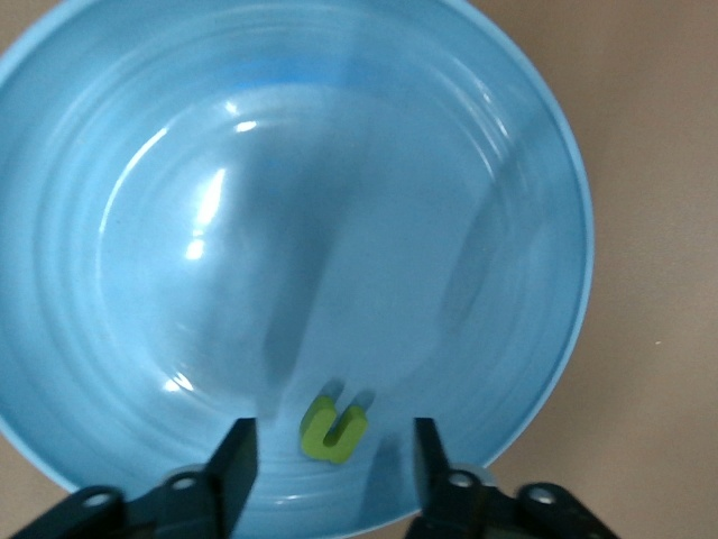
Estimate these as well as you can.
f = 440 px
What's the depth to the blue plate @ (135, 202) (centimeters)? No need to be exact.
13
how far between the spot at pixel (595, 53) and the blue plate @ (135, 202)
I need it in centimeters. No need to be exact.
16
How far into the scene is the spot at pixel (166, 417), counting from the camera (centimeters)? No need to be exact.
16
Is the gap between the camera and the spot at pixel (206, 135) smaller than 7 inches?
Yes.
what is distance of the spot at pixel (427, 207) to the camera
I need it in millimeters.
152
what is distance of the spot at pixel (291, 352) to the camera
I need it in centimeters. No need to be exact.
16
